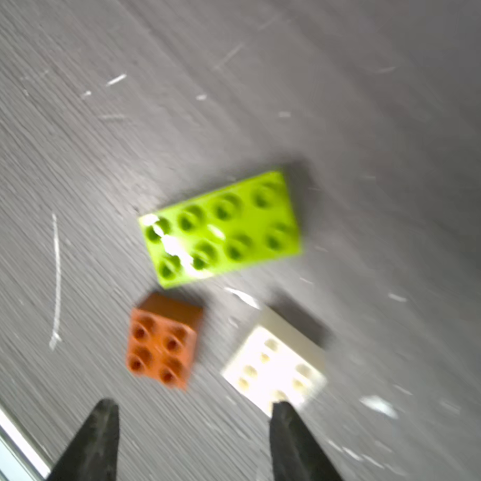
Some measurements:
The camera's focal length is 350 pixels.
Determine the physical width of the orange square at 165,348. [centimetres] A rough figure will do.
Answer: 3cm.
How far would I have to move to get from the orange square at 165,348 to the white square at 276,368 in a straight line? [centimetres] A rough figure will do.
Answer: 5cm.
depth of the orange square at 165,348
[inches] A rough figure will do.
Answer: 6in.
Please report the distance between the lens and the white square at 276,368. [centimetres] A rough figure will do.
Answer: 15cm.
